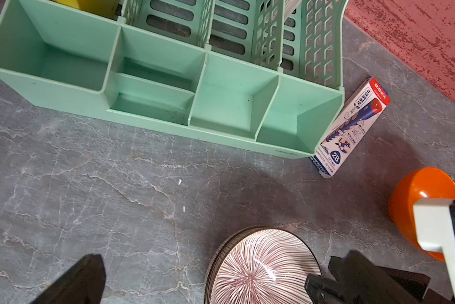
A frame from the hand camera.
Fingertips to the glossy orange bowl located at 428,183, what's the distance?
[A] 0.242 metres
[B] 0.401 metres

[B]

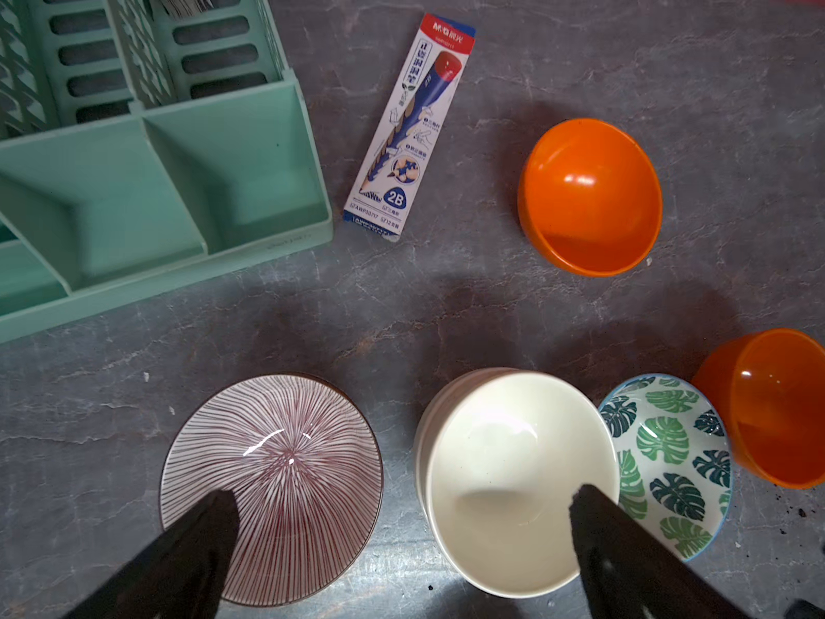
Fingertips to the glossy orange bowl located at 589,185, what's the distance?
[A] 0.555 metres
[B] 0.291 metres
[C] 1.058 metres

[B]

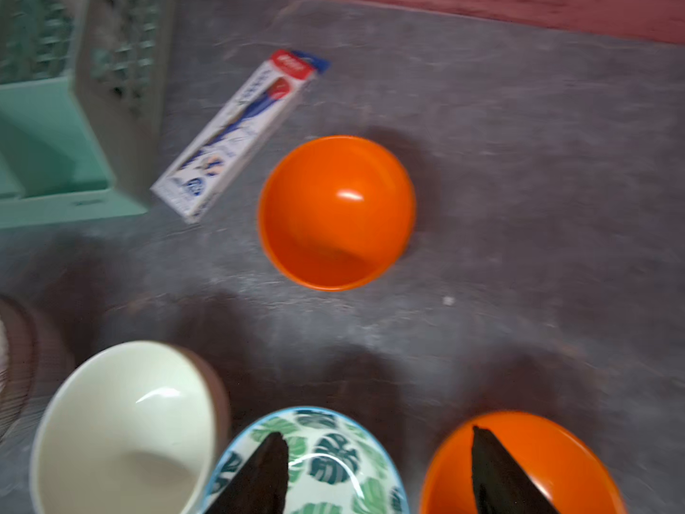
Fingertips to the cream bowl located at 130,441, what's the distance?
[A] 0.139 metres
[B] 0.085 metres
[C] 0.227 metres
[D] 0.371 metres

[C]

